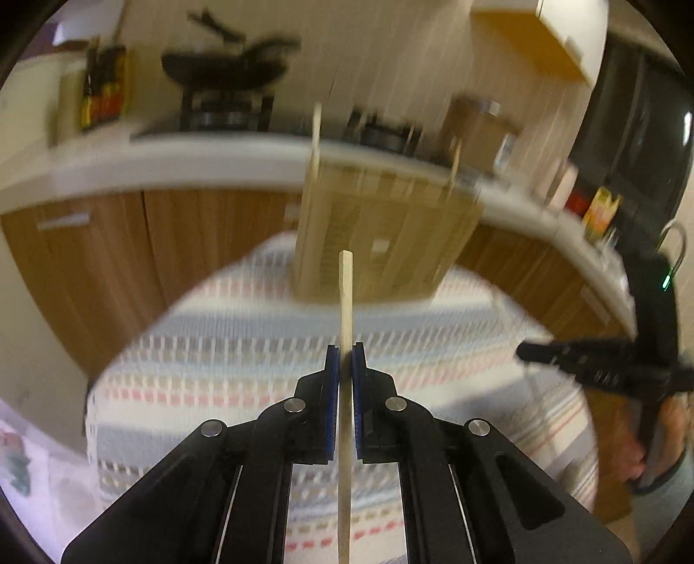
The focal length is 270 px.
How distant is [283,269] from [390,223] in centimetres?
15.0

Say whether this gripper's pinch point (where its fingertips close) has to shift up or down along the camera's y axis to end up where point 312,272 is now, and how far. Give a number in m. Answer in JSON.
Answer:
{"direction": "up", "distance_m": 0.050}

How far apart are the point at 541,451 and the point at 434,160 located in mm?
638

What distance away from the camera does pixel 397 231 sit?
0.780ft

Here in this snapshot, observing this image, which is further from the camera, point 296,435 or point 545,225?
point 545,225

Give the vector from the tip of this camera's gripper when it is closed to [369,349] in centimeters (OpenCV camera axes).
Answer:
(2.3, 2.7, 13.5)

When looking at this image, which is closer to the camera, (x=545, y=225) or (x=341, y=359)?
(x=341, y=359)

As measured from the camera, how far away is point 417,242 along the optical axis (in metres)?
0.255

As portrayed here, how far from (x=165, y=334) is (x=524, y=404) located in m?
0.407

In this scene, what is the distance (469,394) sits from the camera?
0.249 metres

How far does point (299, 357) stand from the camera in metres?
0.240

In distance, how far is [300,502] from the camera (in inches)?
5.77

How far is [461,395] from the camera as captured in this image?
0.810 feet

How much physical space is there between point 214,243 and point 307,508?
392mm

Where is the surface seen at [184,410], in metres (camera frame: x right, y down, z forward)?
(-0.132, 0.100, 0.172)

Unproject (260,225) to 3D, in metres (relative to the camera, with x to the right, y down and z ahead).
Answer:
(-0.135, -0.099, 0.399)

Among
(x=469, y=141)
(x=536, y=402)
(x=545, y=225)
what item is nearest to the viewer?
(x=536, y=402)

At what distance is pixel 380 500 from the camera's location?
0.520ft

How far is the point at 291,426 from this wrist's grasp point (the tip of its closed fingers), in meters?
0.062

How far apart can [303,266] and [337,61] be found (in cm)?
83.8

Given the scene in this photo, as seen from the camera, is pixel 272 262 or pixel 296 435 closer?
pixel 296 435

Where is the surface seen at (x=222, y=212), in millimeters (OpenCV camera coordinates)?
(-188, -113, 363)

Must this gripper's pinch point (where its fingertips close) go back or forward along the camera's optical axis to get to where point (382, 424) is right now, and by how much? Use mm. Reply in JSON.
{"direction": "back", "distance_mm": 56}

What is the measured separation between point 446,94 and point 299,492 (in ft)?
4.021

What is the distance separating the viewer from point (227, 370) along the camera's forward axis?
21.0 cm

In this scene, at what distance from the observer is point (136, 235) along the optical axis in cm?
32.8

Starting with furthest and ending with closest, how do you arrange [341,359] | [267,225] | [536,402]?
[267,225] > [536,402] > [341,359]
